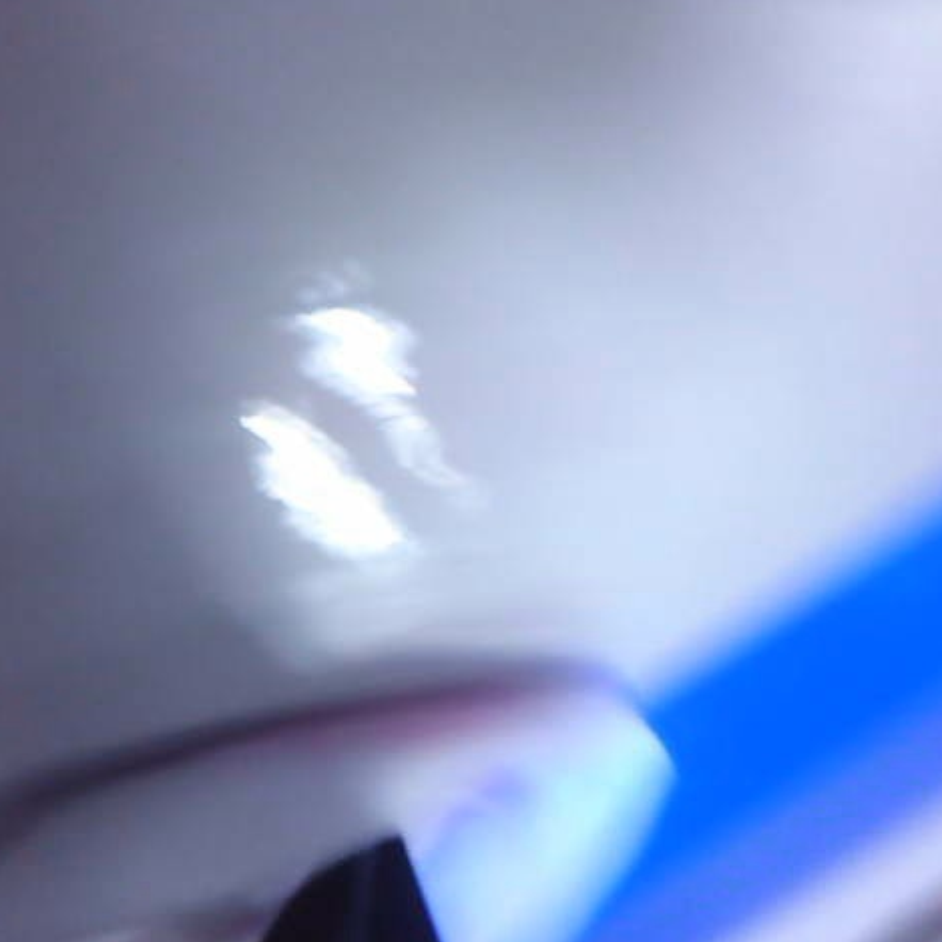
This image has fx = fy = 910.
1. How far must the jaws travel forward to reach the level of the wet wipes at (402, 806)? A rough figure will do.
About 6 mm.
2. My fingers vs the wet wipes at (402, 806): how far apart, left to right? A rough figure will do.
3 mm right, roughly.
